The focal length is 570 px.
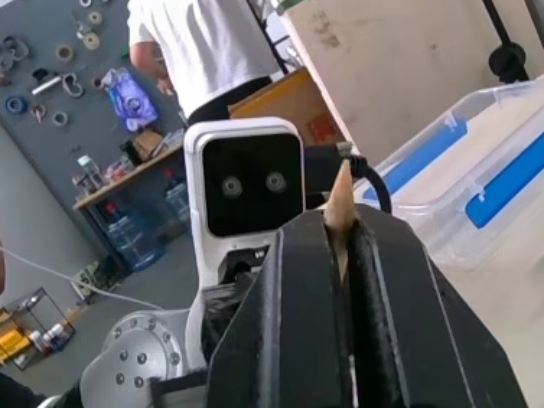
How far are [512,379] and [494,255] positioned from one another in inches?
16.66

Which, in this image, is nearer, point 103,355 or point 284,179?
point 284,179

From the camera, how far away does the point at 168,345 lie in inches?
11.74

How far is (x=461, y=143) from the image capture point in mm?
579

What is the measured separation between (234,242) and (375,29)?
2.291 feet

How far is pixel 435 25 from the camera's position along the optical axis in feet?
2.784

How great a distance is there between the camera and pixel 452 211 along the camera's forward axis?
413 millimetres

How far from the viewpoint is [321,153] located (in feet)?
0.799

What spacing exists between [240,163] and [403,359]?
171mm

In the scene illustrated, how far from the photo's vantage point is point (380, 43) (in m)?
0.855

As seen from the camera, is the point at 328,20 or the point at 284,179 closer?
the point at 284,179

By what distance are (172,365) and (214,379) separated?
243mm

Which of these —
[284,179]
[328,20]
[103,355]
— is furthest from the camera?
[328,20]

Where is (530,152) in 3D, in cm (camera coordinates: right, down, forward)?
(20.2, -4.1, 43.3)

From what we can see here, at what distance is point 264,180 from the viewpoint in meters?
0.230

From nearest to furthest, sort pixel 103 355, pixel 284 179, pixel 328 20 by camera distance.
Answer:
1. pixel 284 179
2. pixel 103 355
3. pixel 328 20

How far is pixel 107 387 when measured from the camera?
30.1cm

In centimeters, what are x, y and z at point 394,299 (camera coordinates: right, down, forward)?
(1.4, 1.1, 6.7)

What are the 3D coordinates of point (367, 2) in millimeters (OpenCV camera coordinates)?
(144, -304, 840)

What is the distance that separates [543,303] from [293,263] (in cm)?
35.8

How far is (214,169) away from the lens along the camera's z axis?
0.743ft

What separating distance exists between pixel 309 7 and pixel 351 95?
0.481 feet
